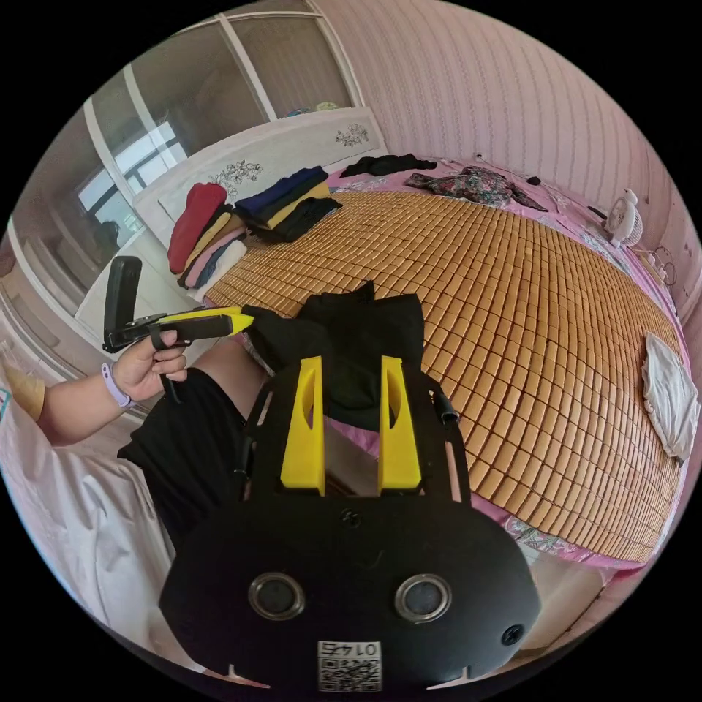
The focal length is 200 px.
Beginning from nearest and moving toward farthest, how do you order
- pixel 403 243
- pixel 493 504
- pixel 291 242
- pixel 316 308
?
pixel 493 504, pixel 316 308, pixel 403 243, pixel 291 242

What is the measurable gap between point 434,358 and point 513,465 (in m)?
0.204

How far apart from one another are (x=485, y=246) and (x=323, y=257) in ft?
1.482

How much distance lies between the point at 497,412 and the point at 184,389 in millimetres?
521

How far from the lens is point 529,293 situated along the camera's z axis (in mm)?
332

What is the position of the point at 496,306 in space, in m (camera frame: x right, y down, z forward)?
(0.283, -0.096, 0.334)

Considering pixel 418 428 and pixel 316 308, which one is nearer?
pixel 418 428

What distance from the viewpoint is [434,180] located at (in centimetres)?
63.1

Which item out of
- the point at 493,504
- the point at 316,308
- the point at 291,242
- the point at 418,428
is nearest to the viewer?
the point at 418,428

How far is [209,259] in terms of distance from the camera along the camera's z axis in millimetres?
632

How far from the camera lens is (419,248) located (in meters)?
0.472

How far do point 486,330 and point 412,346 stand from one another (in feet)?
0.481

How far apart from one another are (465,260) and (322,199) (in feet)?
1.974

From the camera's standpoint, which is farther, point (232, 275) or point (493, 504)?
point (232, 275)

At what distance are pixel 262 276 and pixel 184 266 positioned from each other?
0.355 m

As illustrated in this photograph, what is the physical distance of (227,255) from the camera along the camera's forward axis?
0.675m

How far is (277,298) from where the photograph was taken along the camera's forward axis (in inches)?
19.65

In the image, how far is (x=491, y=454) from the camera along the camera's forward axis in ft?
0.724

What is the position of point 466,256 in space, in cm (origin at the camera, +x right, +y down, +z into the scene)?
(28.4, -24.6, 42.4)

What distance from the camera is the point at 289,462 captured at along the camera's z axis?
63 mm

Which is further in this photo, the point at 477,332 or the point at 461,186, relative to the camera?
the point at 461,186

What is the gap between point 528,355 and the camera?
0.887ft

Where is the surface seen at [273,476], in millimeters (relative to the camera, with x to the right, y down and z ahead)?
(-26, 40, 58)
